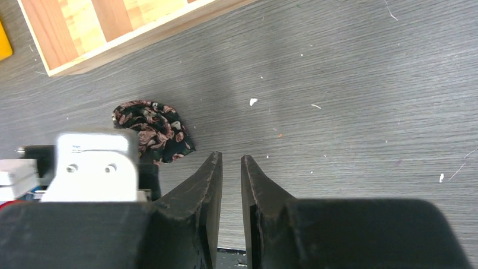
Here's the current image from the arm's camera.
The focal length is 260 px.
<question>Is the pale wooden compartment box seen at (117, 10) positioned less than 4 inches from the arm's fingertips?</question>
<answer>no</answer>
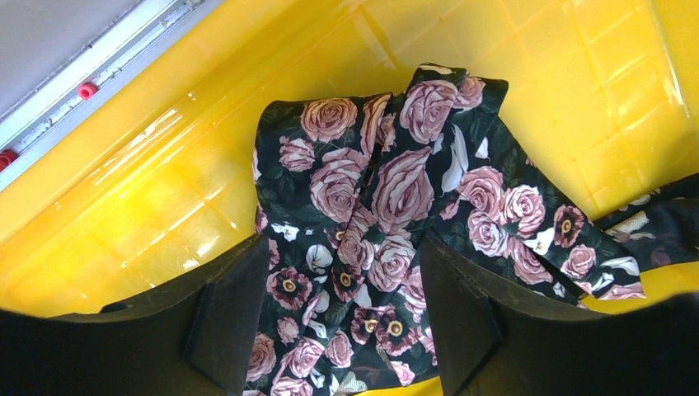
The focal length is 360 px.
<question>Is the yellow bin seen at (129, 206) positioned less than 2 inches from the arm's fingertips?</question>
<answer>no</answer>
